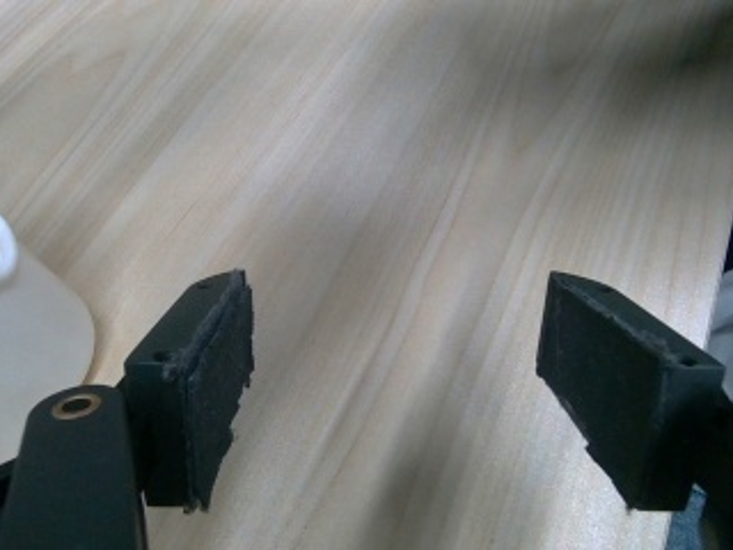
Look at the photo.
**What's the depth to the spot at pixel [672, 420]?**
It's about 7 cm away.

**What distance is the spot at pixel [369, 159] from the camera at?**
18 cm.

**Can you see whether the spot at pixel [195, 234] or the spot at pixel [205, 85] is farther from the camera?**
The spot at pixel [205, 85] is the more distant one.

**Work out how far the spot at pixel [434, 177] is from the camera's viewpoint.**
It's 17 cm away.

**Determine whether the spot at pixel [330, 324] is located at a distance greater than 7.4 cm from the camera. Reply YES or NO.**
YES

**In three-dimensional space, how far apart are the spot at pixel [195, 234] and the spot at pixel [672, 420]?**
Estimated: 14 cm.

